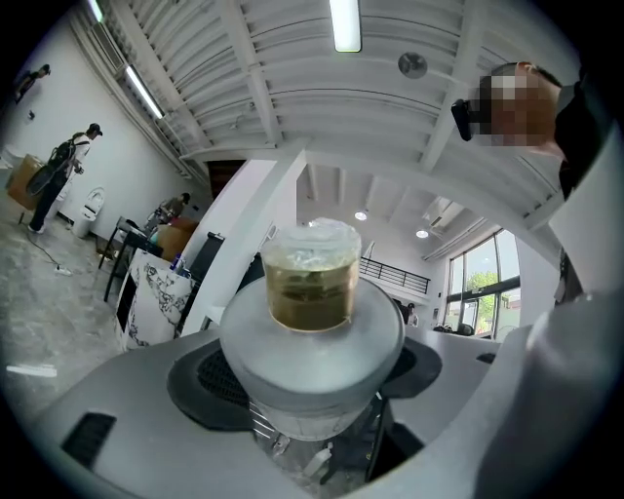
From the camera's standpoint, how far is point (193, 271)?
1412 millimetres

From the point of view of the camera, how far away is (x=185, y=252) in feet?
4.888

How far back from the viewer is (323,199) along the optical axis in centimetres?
785.2

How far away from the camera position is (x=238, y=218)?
4.176 ft

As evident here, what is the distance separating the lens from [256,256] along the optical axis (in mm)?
1429

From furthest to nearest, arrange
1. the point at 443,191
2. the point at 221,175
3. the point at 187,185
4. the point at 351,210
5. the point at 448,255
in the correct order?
the point at 351,210
the point at 448,255
the point at 187,185
the point at 221,175
the point at 443,191

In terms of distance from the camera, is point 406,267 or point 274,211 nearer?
point 274,211

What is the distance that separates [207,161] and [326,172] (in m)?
4.945

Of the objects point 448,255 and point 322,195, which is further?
point 322,195

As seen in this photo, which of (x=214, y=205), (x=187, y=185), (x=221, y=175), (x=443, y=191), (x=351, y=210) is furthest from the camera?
(x=351, y=210)

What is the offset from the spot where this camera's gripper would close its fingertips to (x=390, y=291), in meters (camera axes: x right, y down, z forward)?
(3.383, 1.735, 5.569)

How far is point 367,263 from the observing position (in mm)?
6418

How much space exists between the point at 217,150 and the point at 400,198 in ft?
20.996

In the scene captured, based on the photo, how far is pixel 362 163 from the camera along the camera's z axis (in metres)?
1.440

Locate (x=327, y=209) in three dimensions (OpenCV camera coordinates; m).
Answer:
(0.884, -2.180, 7.650)

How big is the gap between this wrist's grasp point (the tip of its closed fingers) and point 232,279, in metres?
1.273

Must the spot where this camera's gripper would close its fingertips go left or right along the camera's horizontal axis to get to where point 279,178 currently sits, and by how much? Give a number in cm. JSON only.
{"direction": "left", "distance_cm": 32.4}

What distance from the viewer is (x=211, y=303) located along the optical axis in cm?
100.2

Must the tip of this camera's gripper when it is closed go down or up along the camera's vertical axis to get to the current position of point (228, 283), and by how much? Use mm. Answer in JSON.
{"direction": "down", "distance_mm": 229}

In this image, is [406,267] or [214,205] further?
[406,267]

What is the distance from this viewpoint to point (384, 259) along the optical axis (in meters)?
6.304

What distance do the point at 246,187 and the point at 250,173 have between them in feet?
0.753

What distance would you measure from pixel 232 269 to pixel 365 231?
22.135ft

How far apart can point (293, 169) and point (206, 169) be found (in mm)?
2448

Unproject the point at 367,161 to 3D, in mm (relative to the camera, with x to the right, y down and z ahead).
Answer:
(611, -959, 1394)

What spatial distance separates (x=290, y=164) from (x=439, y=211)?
16.718 feet

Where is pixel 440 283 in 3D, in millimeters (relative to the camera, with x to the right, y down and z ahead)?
(5313, 1367, 4816)
